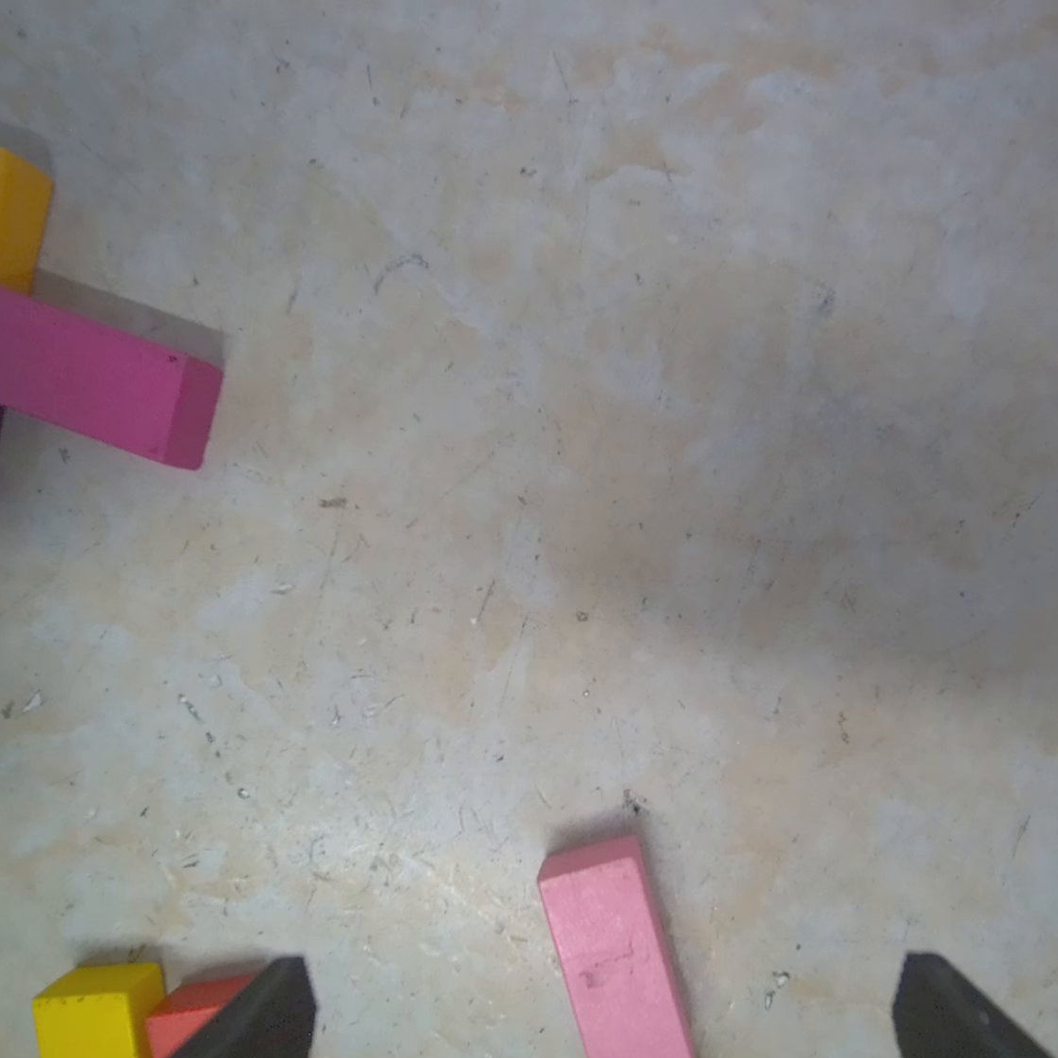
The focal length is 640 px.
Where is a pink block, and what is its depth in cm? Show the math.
Location: (55, 365)
Edges: (72, 430), (109, 327)
Apparent size = √((109 − 72)² + (430 − 327)²) = 109 px
Actual size ≈ 2.7 cm
Distance = focal length × actual size / apparent size = 640 × 2.7 / 109 = 15.9 cm
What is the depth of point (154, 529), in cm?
18.3
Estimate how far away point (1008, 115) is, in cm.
16.5
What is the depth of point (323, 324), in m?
0.177
